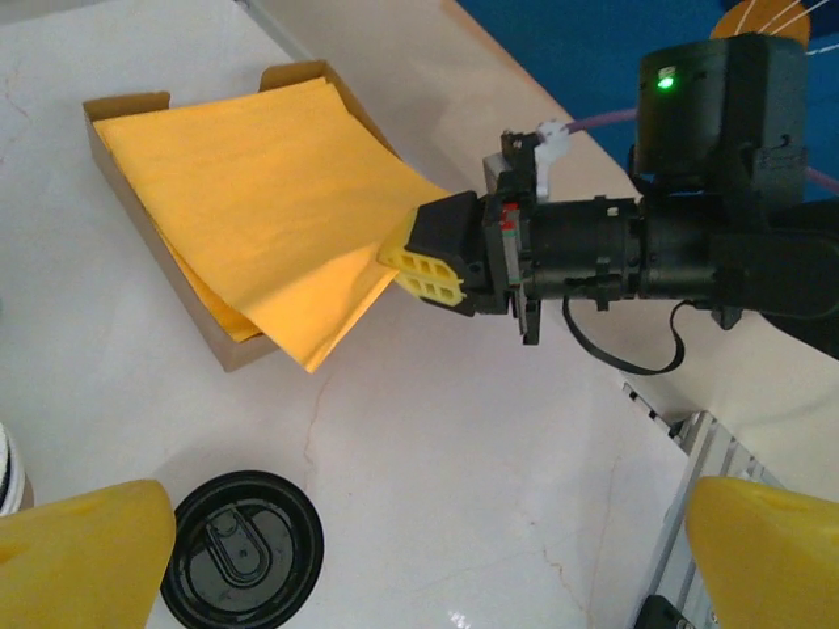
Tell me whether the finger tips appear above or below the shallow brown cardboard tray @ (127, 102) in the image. below
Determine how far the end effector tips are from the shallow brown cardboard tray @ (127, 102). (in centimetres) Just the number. 39.4
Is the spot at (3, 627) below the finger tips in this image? yes
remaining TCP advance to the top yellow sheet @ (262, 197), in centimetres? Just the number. 33.1
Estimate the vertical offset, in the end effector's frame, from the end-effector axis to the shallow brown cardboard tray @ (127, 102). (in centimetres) up by 5.0
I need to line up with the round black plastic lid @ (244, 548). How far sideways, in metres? left by 0.107
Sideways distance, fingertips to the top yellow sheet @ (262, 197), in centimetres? left by 12.7
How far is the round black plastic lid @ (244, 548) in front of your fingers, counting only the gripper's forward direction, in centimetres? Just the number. 14.4
